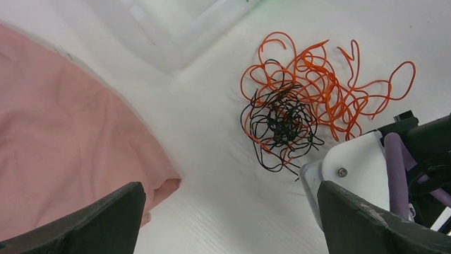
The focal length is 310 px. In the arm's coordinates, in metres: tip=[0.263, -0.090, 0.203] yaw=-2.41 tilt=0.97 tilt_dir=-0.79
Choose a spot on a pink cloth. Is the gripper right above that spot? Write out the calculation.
Pink cloth: pixel (22, 134)
Spot straight below the gripper: (244, 178)
Error right in the picture ≈ -0.237 m
Error up in the picture ≈ 0.050 m
Picture right, in the arm's axes = (cos(yaw), sin(yaw)) = (cos(-2.41), sin(-2.41)) = (-0.744, -0.668)
Picture up, in the arm's axes = (-sin(yaw), cos(yaw)) = (0.668, -0.744)
Move = error right * picture right + error up * picture up = -0.237 * (-0.744, -0.668) + 0.050 * (0.668, -0.744) = (0.210, 0.121) m
Goal = tip + move = (0.263, -0.090) + (0.210, 0.121) = (0.473, 0.031) m
Length of the move = sqrt(0.210^2 + 0.121^2) = 0.242 m
Lined up (within 0.02 m)? 0.242 >= 0.02, so no
